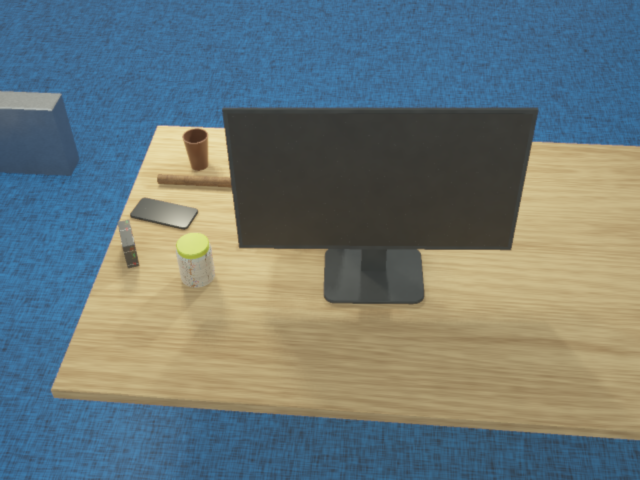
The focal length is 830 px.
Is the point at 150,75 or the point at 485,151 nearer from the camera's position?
the point at 485,151

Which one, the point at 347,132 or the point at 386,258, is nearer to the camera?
the point at 347,132

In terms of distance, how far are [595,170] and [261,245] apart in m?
0.903

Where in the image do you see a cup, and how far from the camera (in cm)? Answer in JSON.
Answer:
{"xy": [197, 148], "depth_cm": 207.5}

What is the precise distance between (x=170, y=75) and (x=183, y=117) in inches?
14.01

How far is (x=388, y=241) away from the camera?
1769 millimetres

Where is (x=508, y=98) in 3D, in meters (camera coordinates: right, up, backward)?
(0.842, 0.632, -3.701)

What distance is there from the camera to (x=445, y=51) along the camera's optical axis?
399.9cm

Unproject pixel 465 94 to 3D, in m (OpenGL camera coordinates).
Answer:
(0.655, 0.655, -3.731)

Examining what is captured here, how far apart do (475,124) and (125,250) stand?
817 millimetres

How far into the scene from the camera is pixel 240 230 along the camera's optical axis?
1760mm

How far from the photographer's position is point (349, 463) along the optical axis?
238.7 centimetres

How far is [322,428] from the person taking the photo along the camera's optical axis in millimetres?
2474

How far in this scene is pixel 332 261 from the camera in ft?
6.143

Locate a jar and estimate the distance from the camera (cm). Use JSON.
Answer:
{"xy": [195, 260], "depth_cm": 177.5}

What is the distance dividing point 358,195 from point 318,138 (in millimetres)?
163

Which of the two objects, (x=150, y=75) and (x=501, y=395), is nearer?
(x=501, y=395)

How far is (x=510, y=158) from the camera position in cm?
160.6

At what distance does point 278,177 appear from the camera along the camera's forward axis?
5.433ft
